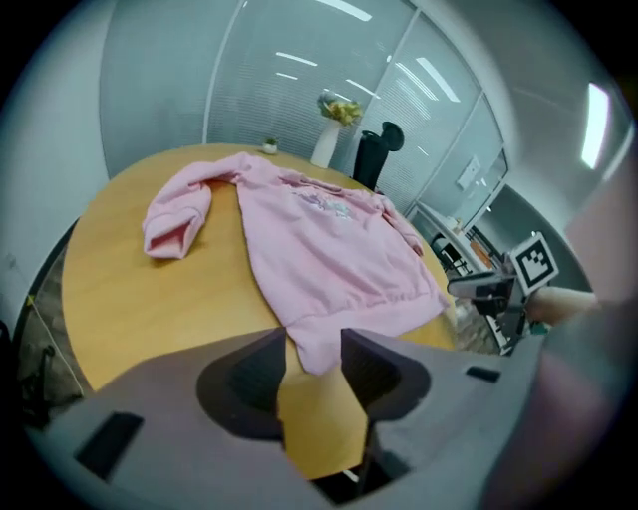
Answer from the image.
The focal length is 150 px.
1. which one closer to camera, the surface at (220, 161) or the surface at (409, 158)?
surface at (220, 161)
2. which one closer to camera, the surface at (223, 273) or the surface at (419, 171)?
surface at (223, 273)
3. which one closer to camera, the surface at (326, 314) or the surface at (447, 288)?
surface at (326, 314)
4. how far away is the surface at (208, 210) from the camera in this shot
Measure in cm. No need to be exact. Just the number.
20
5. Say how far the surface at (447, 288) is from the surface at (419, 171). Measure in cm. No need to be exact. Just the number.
165
